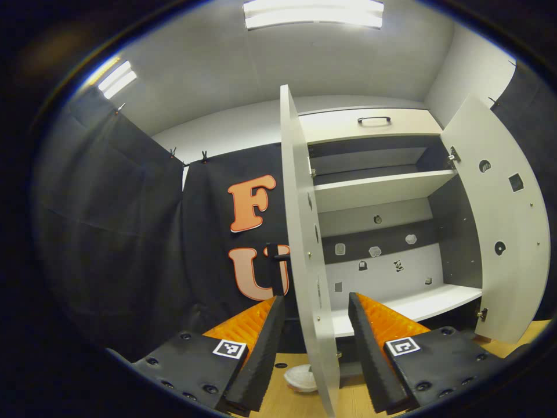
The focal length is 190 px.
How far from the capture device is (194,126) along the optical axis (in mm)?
1146

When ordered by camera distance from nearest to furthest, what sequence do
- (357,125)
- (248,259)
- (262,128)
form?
(357,125)
(248,259)
(262,128)

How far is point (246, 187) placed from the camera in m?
0.686

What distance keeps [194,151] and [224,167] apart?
1.795 feet

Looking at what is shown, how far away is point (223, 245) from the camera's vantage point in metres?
0.682

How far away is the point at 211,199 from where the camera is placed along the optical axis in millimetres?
716

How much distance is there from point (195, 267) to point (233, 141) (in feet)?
2.647

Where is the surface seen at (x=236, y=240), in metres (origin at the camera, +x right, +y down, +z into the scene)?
(-0.160, 0.129, 0.674)

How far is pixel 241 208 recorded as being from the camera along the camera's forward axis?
679 millimetres

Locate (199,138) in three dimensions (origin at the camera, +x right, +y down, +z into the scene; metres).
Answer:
(-0.554, -0.533, 1.103)

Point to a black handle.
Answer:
(373, 119)

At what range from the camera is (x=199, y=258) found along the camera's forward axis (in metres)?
0.688

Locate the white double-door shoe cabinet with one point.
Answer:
(383, 189)

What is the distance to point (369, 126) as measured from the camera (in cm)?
30.8

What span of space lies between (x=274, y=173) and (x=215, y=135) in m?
0.688

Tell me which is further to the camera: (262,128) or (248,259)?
(262,128)

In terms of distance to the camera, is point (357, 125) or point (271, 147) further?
point (271, 147)

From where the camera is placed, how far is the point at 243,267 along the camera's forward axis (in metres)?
0.651

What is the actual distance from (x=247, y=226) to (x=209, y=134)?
0.832 m
